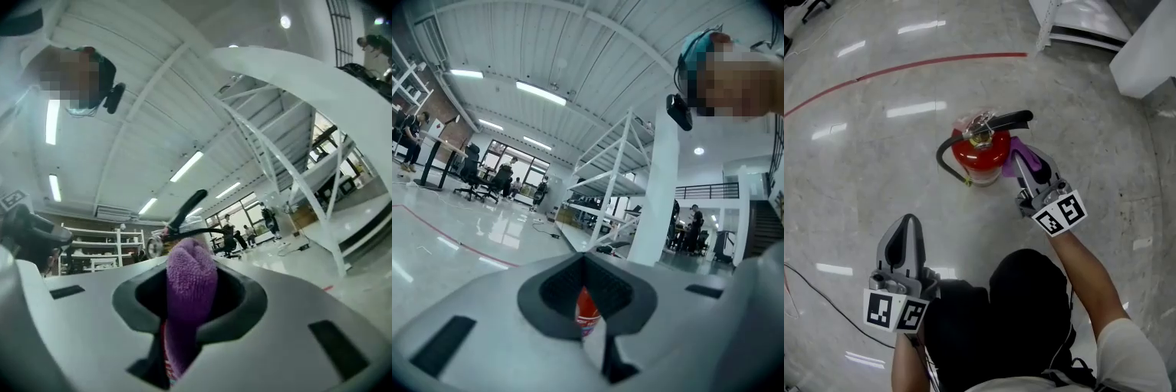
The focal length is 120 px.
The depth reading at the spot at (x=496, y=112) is 2.98 meters.
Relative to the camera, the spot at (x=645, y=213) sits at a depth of 1.07 meters.
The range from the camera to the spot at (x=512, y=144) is 4.34 meters.
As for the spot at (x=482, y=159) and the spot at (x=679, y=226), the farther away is the spot at (x=482, y=159).
